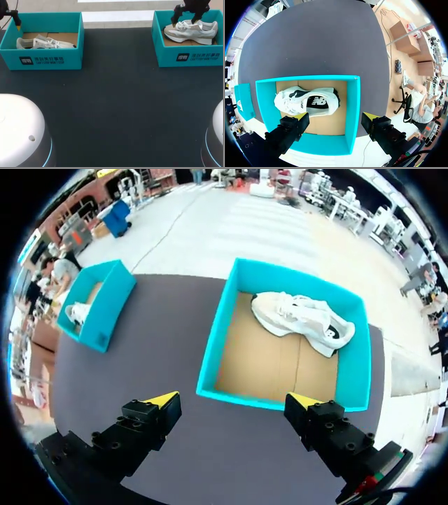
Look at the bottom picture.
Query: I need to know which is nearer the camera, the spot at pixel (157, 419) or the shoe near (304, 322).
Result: The spot at pixel (157, 419).
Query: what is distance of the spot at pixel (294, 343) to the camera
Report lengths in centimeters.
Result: 38.8 centimeters.
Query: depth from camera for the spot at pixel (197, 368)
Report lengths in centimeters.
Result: 37.2 centimeters.
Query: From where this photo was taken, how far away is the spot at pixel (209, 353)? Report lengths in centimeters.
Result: 24.1 centimeters.
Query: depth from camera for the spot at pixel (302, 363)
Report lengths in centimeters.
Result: 37.1 centimeters.
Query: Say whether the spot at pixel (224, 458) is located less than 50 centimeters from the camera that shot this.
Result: Yes.
